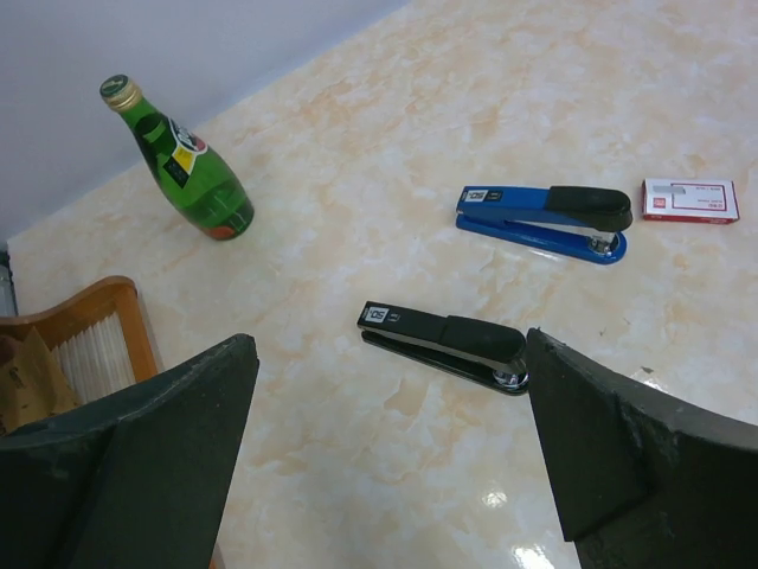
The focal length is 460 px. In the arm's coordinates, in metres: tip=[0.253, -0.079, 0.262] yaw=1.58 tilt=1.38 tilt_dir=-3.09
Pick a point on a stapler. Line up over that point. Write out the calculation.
Stapler: at (501, 212)
Where the gripper would land: (459, 461)
Gap right in the image ≈ 0.056 m
Gap up in the image ≈ 0.200 m
Image right, in the arm's axes = (cos(yaw), sin(yaw)) = (cos(1.58), sin(1.58)) = (-0.009, 1.000)
Image up, in the arm's axes = (-sin(yaw), cos(yaw)) = (-1.000, -0.009)
Move = gap right · image right + gap up · image up = 0.056 · (-0.009, 1.000) + 0.200 · (-1.000, -0.009) = (-0.201, 0.054) m
Target = tip + move = (0.253, -0.079) + (-0.201, 0.054) = (0.052, -0.025) m
Distance to move = √((-0.201)² + 0.054²) = 0.208 m
Lined up already (within 0.02 m)? 0.208 ≥ 0.02, so no
